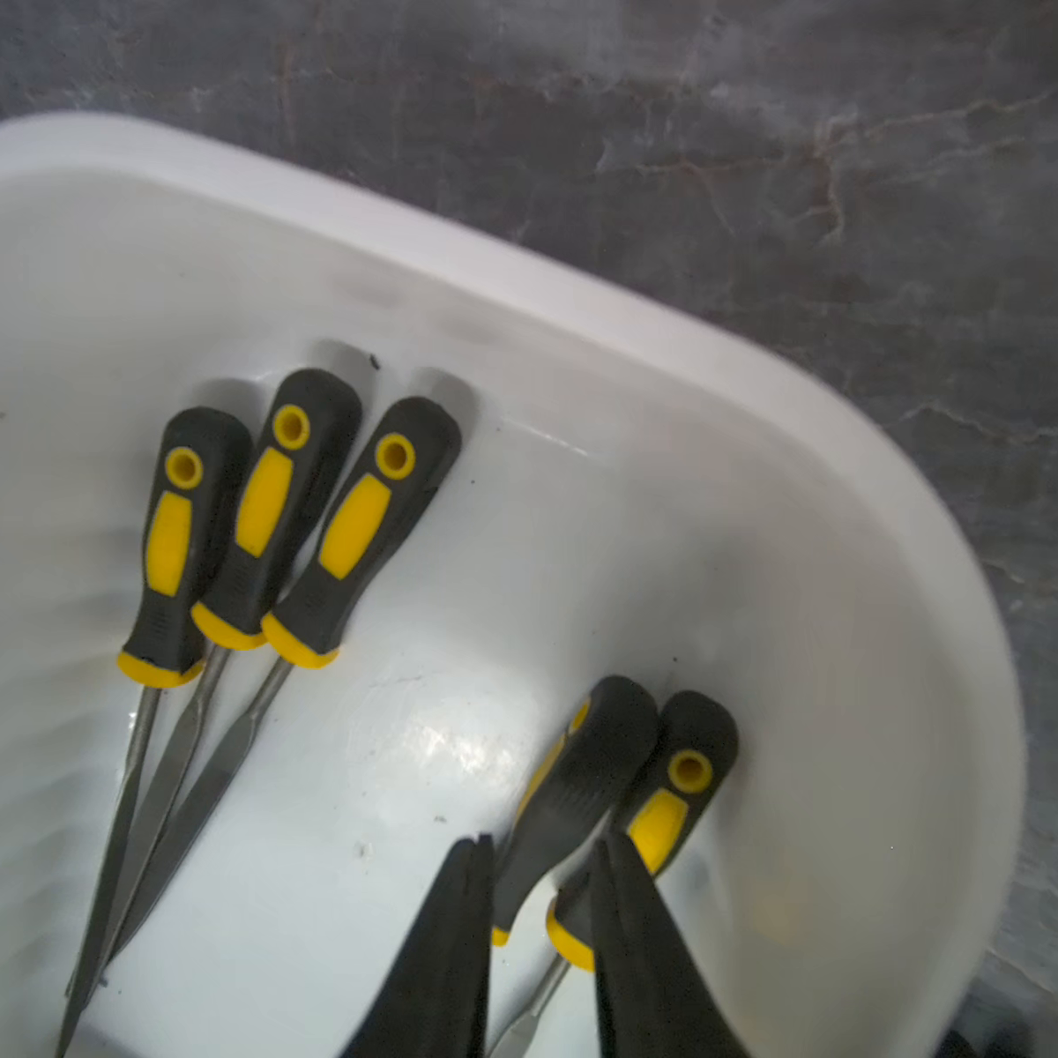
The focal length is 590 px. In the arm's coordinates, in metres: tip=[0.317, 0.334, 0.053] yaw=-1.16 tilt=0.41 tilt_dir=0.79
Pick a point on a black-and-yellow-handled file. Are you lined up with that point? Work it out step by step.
Black-and-yellow-handled file: at (585, 773)
Going straight down, the gripper lands at: (564, 786)
Gap right in the image ≈ 0.004 m
Gap up in the image ≈ 0.002 m
Image right, in the arm's axes = (cos(yaw), sin(yaw)) = (cos(-1.16), sin(-1.16)) = (0.399, -0.917)
Image up, in the arm's axes = (-sin(yaw), cos(yaw)) = (0.917, 0.399)
Move = gap right × image right + gap up × image up = 0.004 × (0.399, -0.917) + 0.002 × (0.917, 0.399) = (0.003, -0.003) m
Goal = tip + move = (0.317, 0.334) + (0.003, -0.003) = (0.320, 0.331) m
Distance to move = √(0.003² + (-0.003)²) = 0.004 m
Lined up (within 0.02 m)? 0.004 < 0.02, so yes
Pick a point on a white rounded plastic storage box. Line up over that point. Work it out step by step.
White rounded plastic storage box: at (679, 526)
Going straight down, the gripper lands at: (564, 786)
Gap right in the image ≈ 0.022 m
Gap up in the image ≈ 0.048 m
Image right, in the arm's axes = (cos(yaw), sin(yaw)) = (cos(-1.16), sin(-1.16)) = (0.399, -0.917)
Image up, in the arm's axes = (-sin(yaw), cos(yaw)) = (0.917, 0.399)
Move = gap right × image right + gap up × image up = 0.022 × (0.399, -0.917) + 0.048 × (0.917, 0.399) = (0.053, -0.001) m
Goal = tip + move = (0.317, 0.334) + (0.053, -0.001) = (0.370, 0.333) m
Distance to move = √(0.053² + (-0.001)²) = 0.053 m
Already lined up (within 0.02 m)? 0.053 ≥ 0.02, so no
